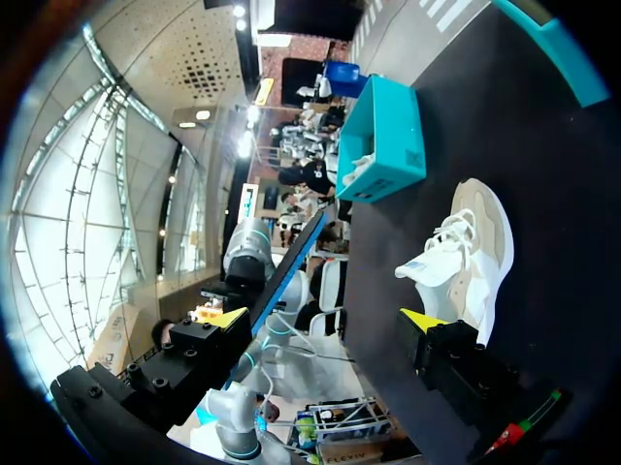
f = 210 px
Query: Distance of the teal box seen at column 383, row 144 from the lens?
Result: roughly 40.9 centimetres
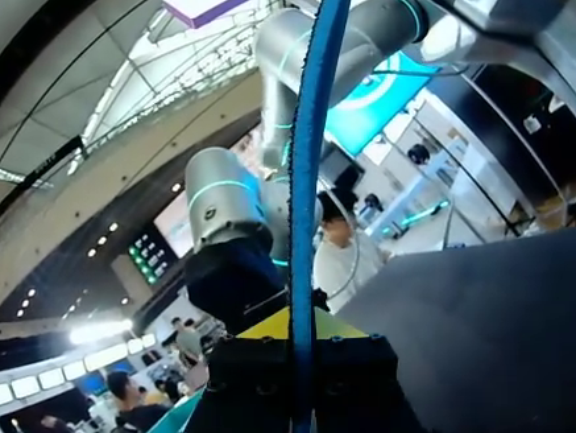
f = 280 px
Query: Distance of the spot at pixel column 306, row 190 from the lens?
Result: roughly 8.0 centimetres
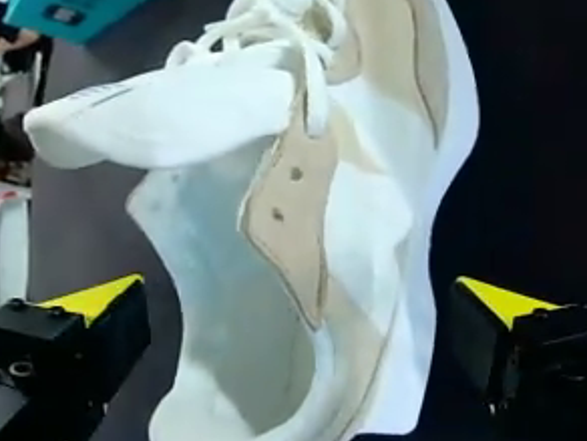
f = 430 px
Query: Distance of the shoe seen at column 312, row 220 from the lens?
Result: roughly 13.0 centimetres
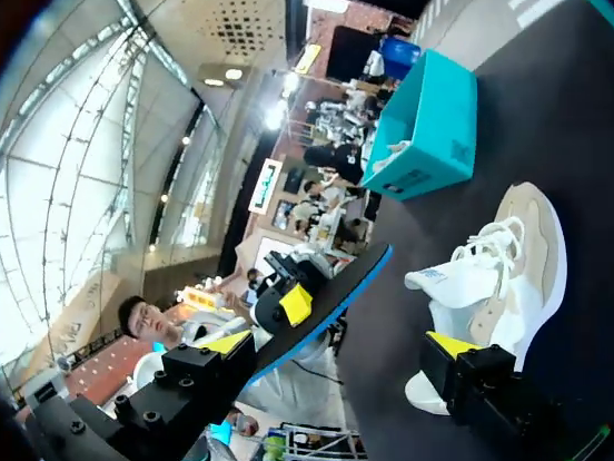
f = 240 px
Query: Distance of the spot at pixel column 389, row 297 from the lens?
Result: roughly 57.7 centimetres
